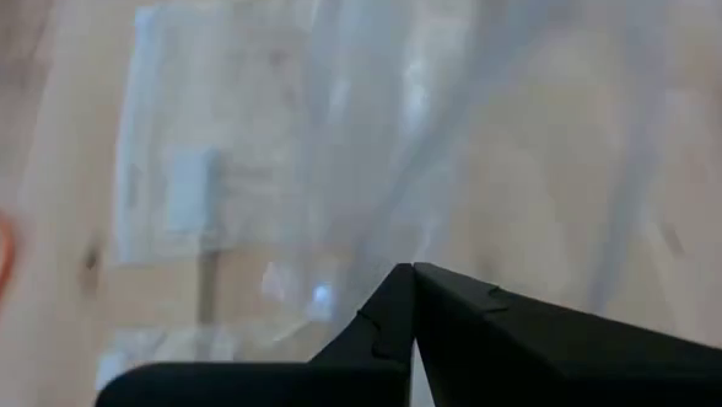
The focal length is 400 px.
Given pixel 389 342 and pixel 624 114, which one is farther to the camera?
pixel 624 114

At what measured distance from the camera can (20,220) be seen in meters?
0.196

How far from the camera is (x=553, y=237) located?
191mm

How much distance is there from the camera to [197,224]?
0.195 metres

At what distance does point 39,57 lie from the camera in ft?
0.771

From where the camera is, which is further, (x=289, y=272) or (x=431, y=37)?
(x=431, y=37)

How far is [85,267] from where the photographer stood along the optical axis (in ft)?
0.613

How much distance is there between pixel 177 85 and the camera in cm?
22.7

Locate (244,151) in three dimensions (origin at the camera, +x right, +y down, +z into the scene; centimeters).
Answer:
(-6.0, -2.7, 21.0)

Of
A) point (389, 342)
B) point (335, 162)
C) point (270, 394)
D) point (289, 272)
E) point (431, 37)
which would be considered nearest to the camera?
point (270, 394)

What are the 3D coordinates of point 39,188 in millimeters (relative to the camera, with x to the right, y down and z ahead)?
(-161, -7, 203)

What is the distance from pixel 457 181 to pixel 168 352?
0.509 ft

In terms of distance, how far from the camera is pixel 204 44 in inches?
9.36

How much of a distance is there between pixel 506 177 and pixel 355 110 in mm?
88

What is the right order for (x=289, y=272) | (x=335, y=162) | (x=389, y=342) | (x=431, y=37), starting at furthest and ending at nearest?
1. (x=431, y=37)
2. (x=335, y=162)
3. (x=289, y=272)
4. (x=389, y=342)

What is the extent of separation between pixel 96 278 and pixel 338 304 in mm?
112

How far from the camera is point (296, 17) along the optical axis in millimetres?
246

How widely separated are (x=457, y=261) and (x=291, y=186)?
8.9 cm

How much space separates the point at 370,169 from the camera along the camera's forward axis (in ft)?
0.675

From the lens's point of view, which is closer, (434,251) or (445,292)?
(445,292)

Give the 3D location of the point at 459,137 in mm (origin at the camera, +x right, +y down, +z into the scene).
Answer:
(53, -35, 213)

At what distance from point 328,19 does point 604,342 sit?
9.49 inches

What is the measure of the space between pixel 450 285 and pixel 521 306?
0.019 m
